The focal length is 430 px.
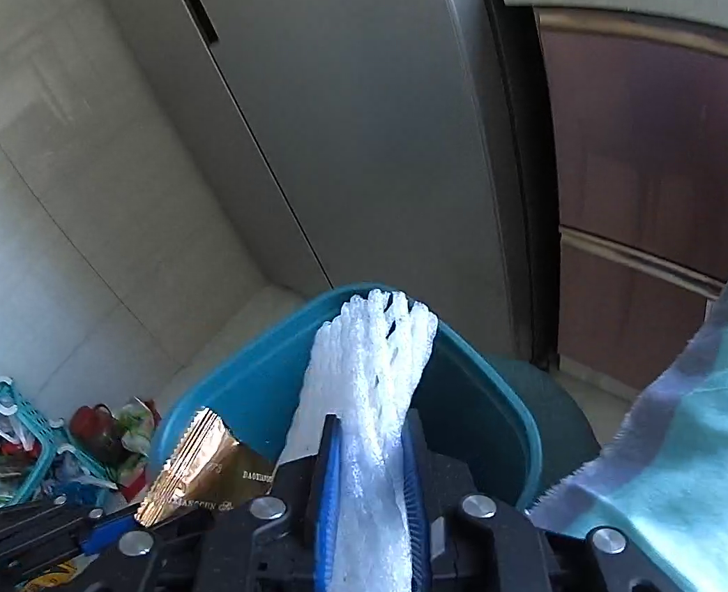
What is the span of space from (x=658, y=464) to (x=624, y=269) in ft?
1.805

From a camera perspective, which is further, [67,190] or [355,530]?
[67,190]

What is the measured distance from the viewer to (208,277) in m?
1.309

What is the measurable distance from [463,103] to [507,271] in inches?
11.06

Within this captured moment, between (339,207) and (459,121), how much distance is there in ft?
1.249

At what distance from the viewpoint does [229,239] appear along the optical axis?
51.84 inches

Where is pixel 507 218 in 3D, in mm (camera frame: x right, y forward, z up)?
(204, 582, 112)

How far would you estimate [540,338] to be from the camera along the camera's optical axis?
0.799m

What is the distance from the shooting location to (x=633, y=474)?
0.107m

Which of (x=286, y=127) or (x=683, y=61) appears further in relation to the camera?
(x=286, y=127)

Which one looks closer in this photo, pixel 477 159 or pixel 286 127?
pixel 477 159

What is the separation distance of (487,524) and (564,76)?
524 mm

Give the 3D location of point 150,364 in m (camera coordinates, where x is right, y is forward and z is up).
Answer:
(-0.686, 1.244, -0.213)

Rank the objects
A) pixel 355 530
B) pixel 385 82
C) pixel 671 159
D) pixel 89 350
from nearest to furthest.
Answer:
1. pixel 355 530
2. pixel 671 159
3. pixel 385 82
4. pixel 89 350

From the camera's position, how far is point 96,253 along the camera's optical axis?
1021mm

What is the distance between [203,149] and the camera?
1026mm

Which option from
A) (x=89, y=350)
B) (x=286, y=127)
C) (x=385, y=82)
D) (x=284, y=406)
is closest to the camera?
(x=284, y=406)

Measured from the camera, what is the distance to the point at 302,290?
128.3 cm

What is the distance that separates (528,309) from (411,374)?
0.655m

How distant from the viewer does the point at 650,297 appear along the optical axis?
1.800 ft

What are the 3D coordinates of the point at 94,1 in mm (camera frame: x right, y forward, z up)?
(-706, 760, 792)

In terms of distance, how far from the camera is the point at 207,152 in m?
1.034

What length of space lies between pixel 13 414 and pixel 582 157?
1280 mm
